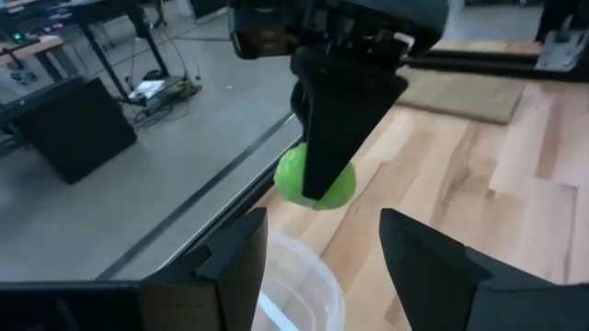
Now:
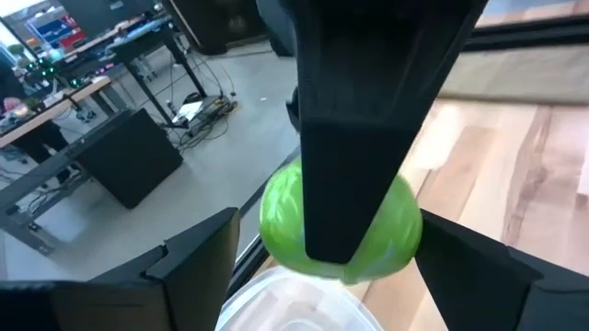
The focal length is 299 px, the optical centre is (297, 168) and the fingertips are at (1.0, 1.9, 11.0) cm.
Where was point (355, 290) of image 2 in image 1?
[315, 247]
